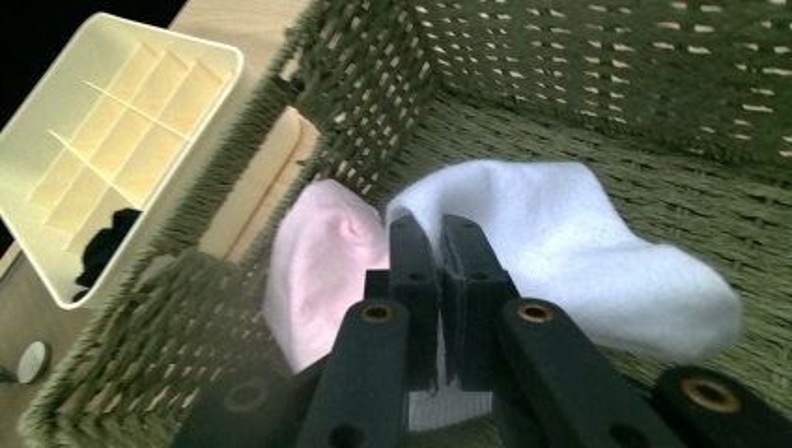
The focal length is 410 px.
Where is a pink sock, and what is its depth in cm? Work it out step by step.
Location: (331, 238)
Edge pixels: (273, 333), (362, 202)
Size in the image = √((362 - 273)² + (333 - 202)²) = 158 px
Physical size ≈ 7.9 cm
Depth = focal length · physical size / size in the image = 410 · 7.9 / 158 = 20.5 cm
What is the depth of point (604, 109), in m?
0.208
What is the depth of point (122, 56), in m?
0.428
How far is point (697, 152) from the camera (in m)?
0.197
